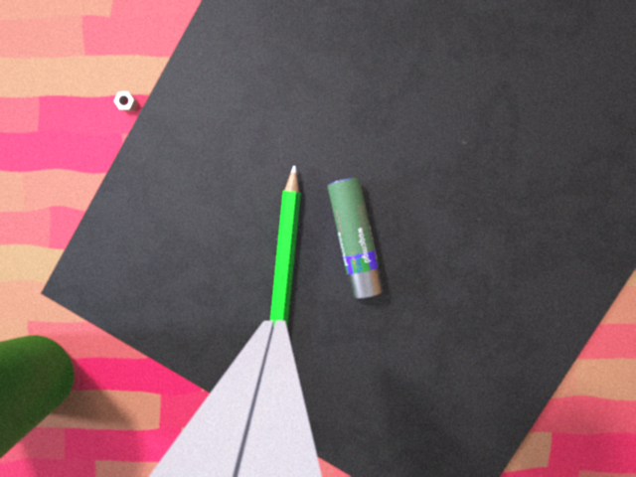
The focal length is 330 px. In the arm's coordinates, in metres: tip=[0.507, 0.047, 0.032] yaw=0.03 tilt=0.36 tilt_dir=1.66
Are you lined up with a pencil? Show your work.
Pencil: pixel (285, 249)
Spot straight below the gripper: (297, 282)
Offset right in the image ≈ -0.006 m
Offset up in the image ≈ 0.020 m
Image right, in the arm's axes = (cos(yaw), sin(yaw)) = (cos(0.03), sin(0.03)) = (1.000, 0.030)
Image up, in the arm's axes = (-sin(yaw), cos(yaw)) = (-0.030, 1.000)
Move = offset right × image right + offset up × image up = -0.006 × (1.000, 0.030) + 0.020 × (-0.030, 1.000) = (-0.007, 0.020) m
New position = tip + move = (0.507, 0.047) + (-0.007, 0.020) = (0.500, 0.067) m
Distance to move = √((-0.007)² + 0.020²) = 0.021 m
Lined up (within 0.02 m)? 0.021 ≥ 0.02, so no
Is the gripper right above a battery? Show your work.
Battery: pixel (356, 238)
Spot straight below the gripper: (297, 282)
Offset right in the image ≈ 0.033 m
Offset up in the image ≈ 0.027 m
Image right, in the arm's axes = (cos(yaw), sin(yaw)) = (cos(0.03), sin(0.03)) = (1.000, 0.030)
Image up, in the arm's axes = (-sin(yaw), cos(yaw)) = (-0.030, 1.000)
Move = offset right × image right + offset up × image up = 0.033 × (1.000, 0.030) + 0.027 × (-0.030, 1.000) = (0.032, 0.028) m
New position = tip + move = (0.507, 0.047) + (0.032, 0.028) = (0.539, 0.075) m
Distance to move = √(0.032² + 0.028²) = 0.043 m
Lined up (within 0.02 m)? 0.043 ≥ 0.02, so no
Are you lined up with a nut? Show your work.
Nut: pixel (121, 99)
Spot straight below the gripper: (297, 282)
Offset right in the image ≈ -0.104 m
Offset up in the image ≈ 0.108 m
Image right, in the arm's axes = (cos(yaw), sin(yaw)) = (cos(0.03), sin(0.03)) = (1.000, 0.030)
Image up, in the arm's axes = (-sin(yaw), cos(yaw)) = (-0.030, 1.000)
Move = offset right × image right + offset up × image up = -0.104 × (1.000, 0.030) + 0.108 × (-0.030, 1.000) = (-0.107, 0.105) m
New position = tip + move = (0.507, 0.047) + (-0.107, 0.105) = (0.400, 0.152) m
Distance to move = √((-0.107)² + 0.105²) = 0.150 m
Lined up (within 0.02 m)? 0.150 ≥ 0.02, so no
